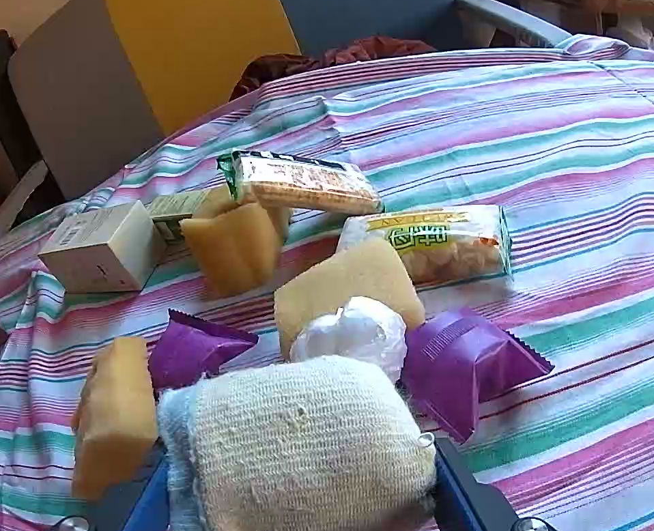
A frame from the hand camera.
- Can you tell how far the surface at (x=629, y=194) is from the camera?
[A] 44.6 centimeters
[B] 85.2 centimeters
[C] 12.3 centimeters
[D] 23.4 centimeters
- [D] 23.4 centimeters
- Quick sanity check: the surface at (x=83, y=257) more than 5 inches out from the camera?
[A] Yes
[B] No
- [A] Yes
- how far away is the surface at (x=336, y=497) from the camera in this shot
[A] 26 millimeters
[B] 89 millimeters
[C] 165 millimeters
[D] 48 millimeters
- [B] 89 millimeters
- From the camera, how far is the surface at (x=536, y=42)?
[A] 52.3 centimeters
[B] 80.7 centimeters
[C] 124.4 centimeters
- [A] 52.3 centimeters
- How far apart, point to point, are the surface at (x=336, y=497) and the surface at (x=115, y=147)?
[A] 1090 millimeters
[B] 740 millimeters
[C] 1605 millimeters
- [A] 1090 millimeters
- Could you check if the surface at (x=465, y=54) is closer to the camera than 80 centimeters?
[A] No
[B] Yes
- [B] Yes
